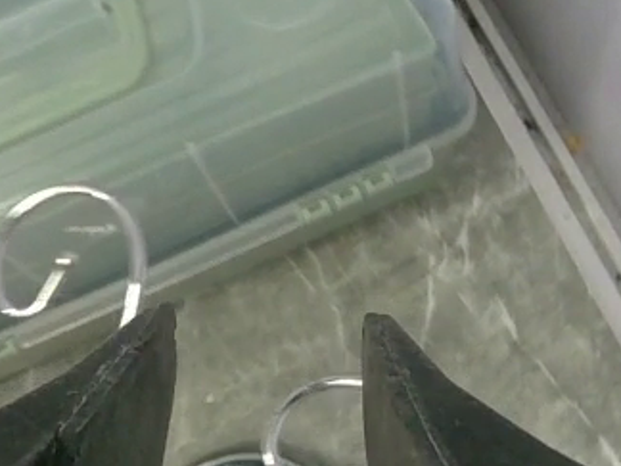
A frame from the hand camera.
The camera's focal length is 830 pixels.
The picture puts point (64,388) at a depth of 103 millimetres.
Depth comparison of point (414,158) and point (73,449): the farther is point (414,158).
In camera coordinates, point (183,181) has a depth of 433 millimetres.
